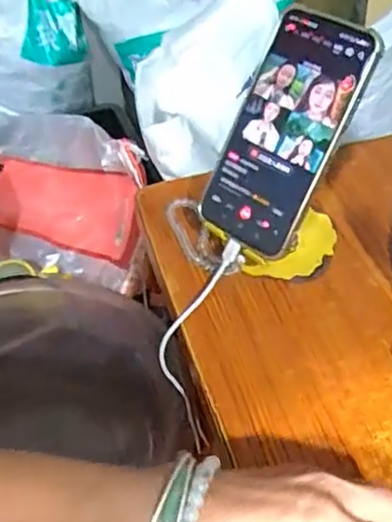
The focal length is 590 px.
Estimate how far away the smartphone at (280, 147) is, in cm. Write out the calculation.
Edge pixels: (341, 19), (236, 242)
Real size parallel to the image plane ≈ 17.5 cm
Size in the image = √((341 - 236)² + (242 - 19)²) = 246 px
Depth = focal length × real size / size in the image = 590 × 17.5 / 246 = 42.0 cm
